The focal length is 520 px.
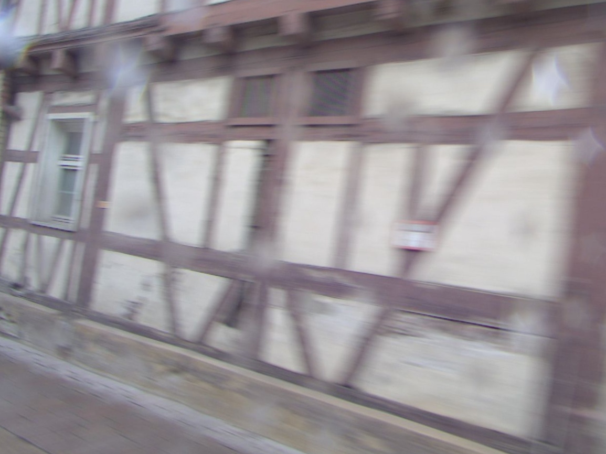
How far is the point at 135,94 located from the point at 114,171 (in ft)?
2.74

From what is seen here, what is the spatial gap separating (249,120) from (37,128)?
3.76 meters

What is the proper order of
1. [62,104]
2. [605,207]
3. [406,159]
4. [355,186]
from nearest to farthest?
1. [605,207]
2. [406,159]
3. [355,186]
4. [62,104]

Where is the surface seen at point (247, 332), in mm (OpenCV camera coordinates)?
(-455, 857, 4422)

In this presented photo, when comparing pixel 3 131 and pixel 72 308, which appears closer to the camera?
pixel 72 308

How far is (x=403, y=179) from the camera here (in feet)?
12.3

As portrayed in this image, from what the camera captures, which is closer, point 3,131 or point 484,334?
point 484,334

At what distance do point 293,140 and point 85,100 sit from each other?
3.32 meters

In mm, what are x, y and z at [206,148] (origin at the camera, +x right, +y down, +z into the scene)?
(-864, -690, 5106)

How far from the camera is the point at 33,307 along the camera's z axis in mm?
6469

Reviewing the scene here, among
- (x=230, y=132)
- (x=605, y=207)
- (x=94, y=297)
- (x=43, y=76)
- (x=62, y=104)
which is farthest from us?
(x=43, y=76)

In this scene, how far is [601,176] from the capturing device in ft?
9.40

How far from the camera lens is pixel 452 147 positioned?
3.51 meters

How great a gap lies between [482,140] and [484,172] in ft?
0.65

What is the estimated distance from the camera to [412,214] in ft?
12.0

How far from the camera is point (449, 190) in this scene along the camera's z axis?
11.4 ft

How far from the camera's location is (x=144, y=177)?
5640mm

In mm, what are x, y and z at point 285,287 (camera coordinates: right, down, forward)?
(-130, 477, 4270)

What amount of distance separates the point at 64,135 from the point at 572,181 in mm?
6244

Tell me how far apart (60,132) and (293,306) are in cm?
455

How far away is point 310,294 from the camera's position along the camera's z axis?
409cm

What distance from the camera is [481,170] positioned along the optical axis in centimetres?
332
